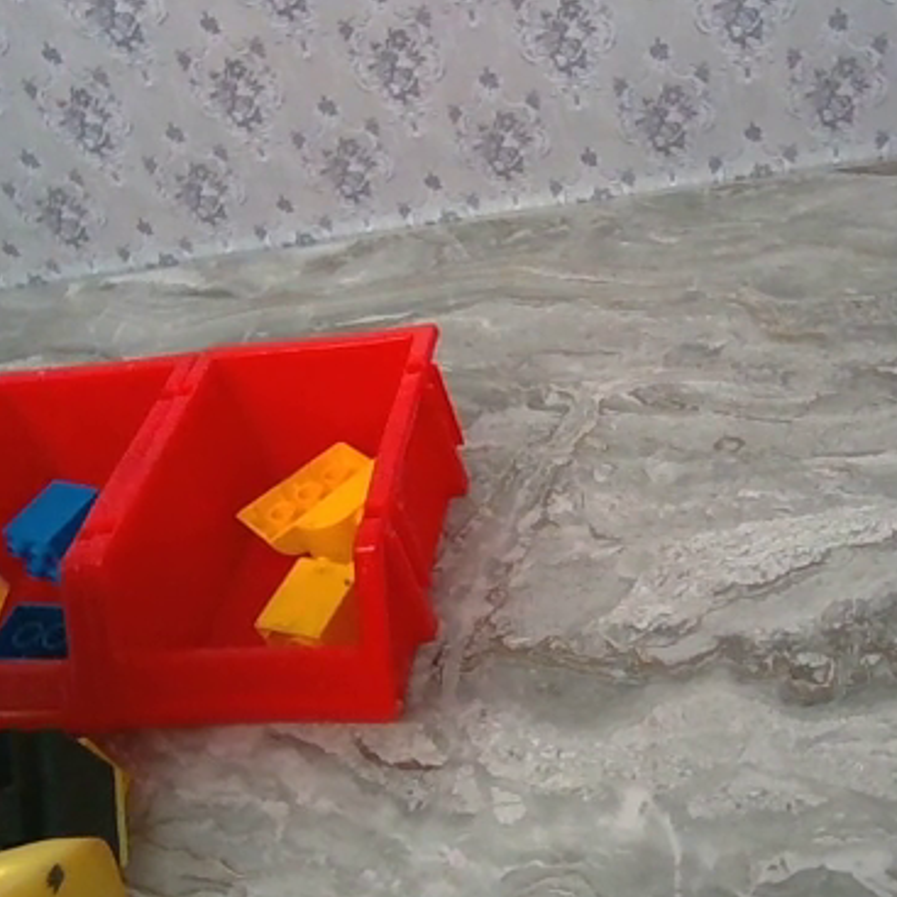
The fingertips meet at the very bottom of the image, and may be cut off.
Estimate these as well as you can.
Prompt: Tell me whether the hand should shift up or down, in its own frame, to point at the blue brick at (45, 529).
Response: Move the gripper down.

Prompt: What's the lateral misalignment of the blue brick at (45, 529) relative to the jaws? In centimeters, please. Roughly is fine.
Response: Looks like 26 cm left.

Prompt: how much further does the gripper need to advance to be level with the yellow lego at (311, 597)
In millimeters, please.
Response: That'd be 273 mm.

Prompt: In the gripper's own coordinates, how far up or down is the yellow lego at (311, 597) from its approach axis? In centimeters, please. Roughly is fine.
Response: The gripper should go 12 cm down.

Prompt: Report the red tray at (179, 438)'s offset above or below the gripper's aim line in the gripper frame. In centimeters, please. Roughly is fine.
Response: Move the gripper 7 cm down.

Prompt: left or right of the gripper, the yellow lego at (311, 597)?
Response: Left, judging by the image.

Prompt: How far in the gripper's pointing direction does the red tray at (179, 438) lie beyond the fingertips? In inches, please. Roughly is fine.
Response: Close to 13 in.

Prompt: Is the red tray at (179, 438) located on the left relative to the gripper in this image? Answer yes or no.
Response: Yes.

